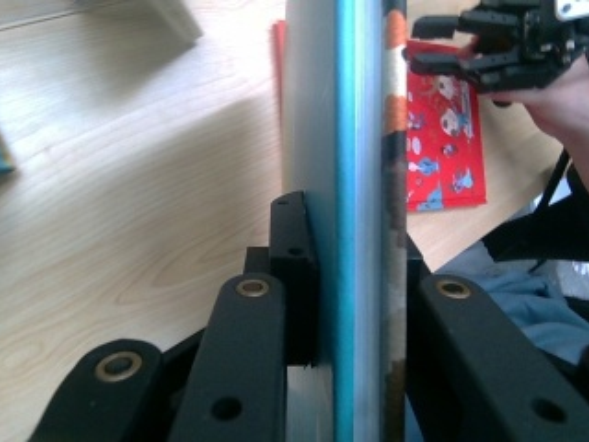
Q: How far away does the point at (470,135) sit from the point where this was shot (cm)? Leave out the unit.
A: 44.6
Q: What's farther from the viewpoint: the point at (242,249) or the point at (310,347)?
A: point at (242,249)
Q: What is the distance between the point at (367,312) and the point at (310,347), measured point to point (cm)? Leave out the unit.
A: 2.4
